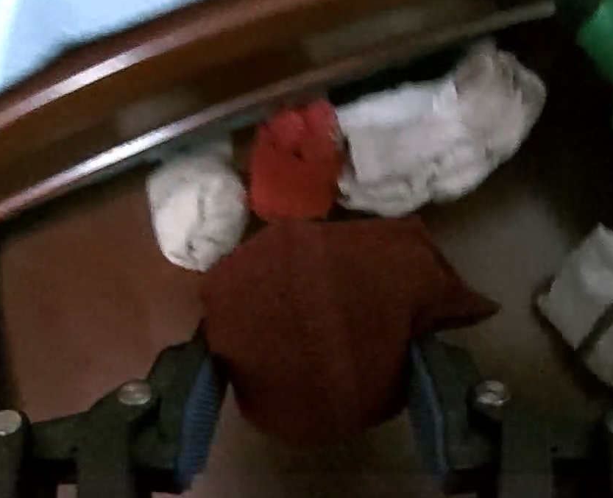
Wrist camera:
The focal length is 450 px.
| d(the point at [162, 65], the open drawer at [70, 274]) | 0.170 meters |
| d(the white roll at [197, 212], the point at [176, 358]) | 0.124 meters |
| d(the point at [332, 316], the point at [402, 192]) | 0.126 meters |
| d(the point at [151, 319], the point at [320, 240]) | 0.153 meters |
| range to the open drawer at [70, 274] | 0.236 meters |
